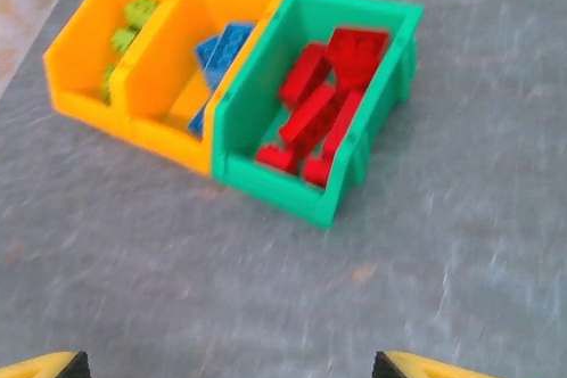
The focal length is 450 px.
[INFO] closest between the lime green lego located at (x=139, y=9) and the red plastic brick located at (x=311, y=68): the red plastic brick
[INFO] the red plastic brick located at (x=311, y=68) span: 2.6 inches
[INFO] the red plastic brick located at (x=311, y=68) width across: 1.1 inches
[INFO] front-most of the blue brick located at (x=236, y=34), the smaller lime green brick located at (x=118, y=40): the blue brick
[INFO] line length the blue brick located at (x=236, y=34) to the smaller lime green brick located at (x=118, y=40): 6.4 inches
